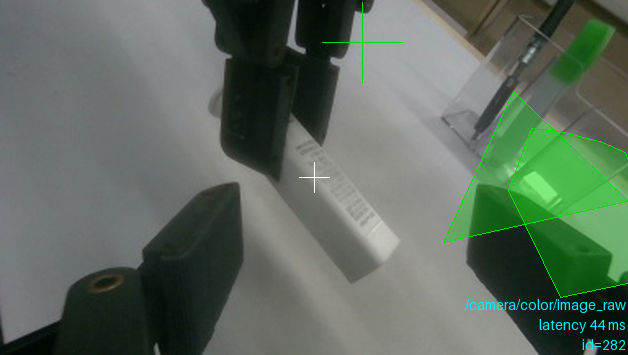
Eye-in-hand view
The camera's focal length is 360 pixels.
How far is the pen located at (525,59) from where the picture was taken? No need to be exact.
260 mm
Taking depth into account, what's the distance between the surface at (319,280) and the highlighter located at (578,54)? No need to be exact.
232 mm
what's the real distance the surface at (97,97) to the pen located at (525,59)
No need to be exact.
289 mm
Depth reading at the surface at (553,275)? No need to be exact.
69 mm
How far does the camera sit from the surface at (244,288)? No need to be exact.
162 mm
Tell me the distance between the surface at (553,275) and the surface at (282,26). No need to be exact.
89 mm
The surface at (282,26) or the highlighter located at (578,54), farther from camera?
the highlighter located at (578,54)
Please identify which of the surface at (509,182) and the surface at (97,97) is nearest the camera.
the surface at (97,97)
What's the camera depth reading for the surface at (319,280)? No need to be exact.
178 mm
